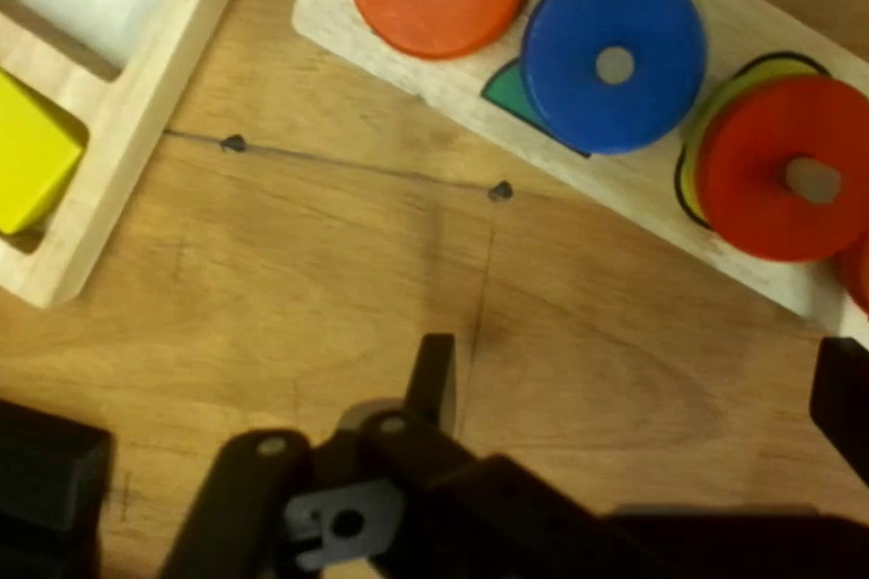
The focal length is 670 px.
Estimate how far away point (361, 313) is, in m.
0.181
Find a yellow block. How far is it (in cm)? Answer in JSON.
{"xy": [5, 147], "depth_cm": 16.3}
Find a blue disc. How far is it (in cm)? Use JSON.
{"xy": [605, 111], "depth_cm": 14.1}
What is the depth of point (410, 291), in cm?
17.9
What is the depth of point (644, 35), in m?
0.136
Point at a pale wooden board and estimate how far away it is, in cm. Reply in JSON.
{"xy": [637, 189], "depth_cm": 16.0}
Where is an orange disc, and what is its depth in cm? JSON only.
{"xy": [437, 14], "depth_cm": 14.1}
